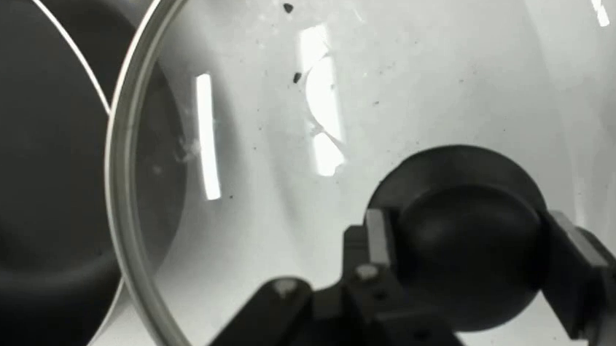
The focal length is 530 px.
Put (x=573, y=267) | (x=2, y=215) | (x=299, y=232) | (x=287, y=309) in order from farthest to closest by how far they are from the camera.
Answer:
(x=2, y=215) → (x=299, y=232) → (x=573, y=267) → (x=287, y=309)

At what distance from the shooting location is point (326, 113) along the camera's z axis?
0.324 meters

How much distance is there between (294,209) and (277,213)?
0.036 ft

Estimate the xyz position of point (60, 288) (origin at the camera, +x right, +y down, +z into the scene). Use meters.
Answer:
(-0.166, 0.078, 0.381)

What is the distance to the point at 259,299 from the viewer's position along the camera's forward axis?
0.115 metres

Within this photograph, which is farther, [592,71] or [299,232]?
[299,232]

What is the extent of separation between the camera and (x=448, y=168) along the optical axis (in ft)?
0.527

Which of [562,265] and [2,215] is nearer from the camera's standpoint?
[562,265]

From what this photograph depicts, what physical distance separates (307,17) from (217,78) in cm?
6.5

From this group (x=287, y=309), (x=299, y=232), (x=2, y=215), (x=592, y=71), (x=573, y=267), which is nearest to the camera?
(x=287, y=309)

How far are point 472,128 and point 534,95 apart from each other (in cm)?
4.0

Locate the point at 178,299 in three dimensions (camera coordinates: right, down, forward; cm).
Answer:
(-8.6, 8.5, 36.6)

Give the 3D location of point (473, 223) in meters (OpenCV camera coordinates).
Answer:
(0.046, 0.014, 0.146)

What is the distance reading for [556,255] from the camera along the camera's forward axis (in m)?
0.145

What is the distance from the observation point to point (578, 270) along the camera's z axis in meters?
0.130

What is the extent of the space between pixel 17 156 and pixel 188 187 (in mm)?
117

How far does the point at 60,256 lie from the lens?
0.383m

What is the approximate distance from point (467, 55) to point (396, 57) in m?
0.041

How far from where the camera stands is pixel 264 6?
317mm

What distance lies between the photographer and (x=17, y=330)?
1.212 feet

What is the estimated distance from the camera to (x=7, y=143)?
1.210 ft

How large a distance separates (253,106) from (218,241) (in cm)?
9.0

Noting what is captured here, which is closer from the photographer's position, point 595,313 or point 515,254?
point 595,313
